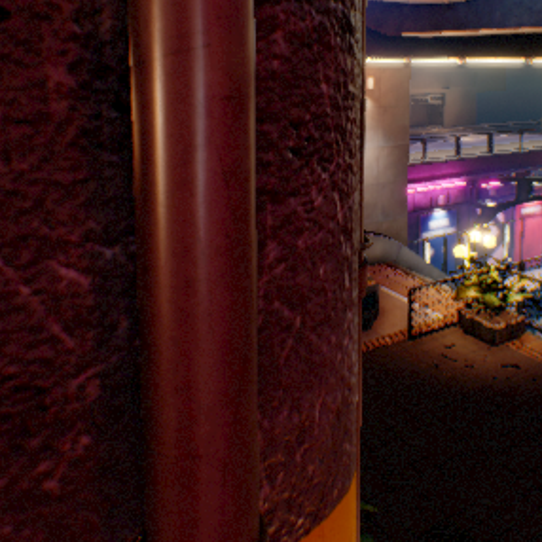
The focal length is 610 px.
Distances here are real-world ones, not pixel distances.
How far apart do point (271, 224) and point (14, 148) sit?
525mm

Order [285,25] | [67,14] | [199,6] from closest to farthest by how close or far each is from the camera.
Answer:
[199,6]
[67,14]
[285,25]

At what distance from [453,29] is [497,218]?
20997mm

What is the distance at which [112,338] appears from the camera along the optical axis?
1.22 m

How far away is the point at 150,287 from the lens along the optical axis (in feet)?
3.23

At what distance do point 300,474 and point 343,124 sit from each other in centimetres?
84

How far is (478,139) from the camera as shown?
45711mm

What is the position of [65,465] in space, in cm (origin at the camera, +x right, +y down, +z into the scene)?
(-36, 33, 125)

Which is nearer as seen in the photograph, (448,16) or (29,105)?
(29,105)

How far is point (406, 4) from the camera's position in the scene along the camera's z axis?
15.2 metres

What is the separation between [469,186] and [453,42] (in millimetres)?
16622

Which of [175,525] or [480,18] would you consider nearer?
[175,525]

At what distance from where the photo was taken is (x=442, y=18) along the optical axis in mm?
14168

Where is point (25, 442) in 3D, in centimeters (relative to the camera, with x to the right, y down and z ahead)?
(-42, 28, 120)

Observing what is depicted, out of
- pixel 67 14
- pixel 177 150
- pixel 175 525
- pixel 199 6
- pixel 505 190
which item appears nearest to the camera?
pixel 199 6

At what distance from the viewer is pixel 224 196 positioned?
0.92m

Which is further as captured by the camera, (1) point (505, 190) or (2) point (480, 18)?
(1) point (505, 190)

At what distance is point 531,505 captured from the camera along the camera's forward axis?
352 inches

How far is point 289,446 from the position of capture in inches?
60.2

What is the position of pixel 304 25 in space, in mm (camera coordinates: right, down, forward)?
(71, -530, 1232)

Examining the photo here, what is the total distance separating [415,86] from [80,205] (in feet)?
188

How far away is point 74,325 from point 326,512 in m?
0.88

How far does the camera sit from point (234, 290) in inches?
38.7
